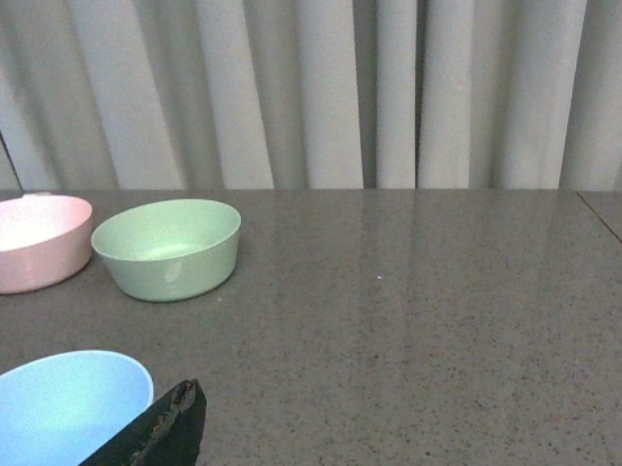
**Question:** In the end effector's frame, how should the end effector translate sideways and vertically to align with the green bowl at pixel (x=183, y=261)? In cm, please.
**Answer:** left 13.8 cm, down 11.6 cm

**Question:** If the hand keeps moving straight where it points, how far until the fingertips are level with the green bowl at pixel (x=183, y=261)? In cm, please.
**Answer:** about 26.3 cm

